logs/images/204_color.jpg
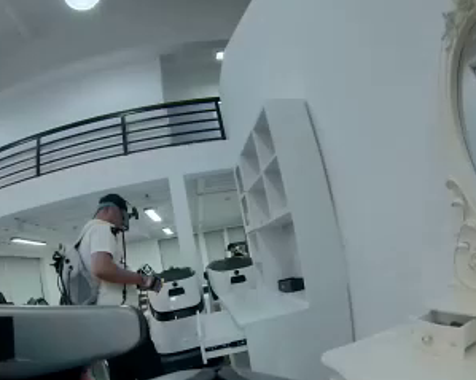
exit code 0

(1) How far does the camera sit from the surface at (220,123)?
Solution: Maybe 3.91 meters.
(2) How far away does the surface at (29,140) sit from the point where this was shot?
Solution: Roughly 3.40 meters.
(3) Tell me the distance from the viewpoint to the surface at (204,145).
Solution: It's roughly 3.65 meters from the lens.
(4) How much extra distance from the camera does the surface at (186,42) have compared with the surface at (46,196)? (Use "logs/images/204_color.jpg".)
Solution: That's about 1.15 meters.
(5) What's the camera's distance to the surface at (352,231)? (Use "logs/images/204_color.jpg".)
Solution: Somewhere near 1.13 meters.
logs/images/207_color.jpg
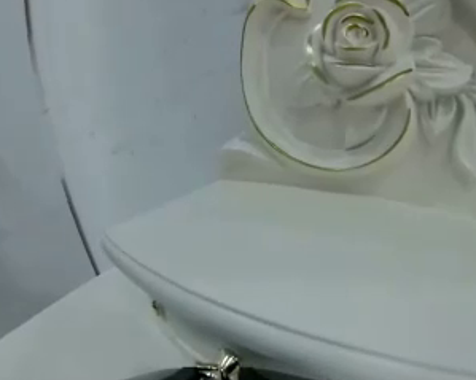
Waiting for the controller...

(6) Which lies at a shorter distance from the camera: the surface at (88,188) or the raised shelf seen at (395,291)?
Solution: Should be the raised shelf seen at (395,291).
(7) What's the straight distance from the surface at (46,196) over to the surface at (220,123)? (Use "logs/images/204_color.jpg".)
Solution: I'd say 2.98 meters.
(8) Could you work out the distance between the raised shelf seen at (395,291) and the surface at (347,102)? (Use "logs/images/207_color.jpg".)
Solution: I'd say 0.11 meters.
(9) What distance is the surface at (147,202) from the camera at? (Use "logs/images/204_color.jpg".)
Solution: I'd estimate 4.33 meters.
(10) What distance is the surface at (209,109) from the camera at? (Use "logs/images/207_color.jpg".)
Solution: The surface at (209,109) sits about 0.27 meters away.
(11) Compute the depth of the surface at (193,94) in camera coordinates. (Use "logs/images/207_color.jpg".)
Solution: 0.28 meters or so.
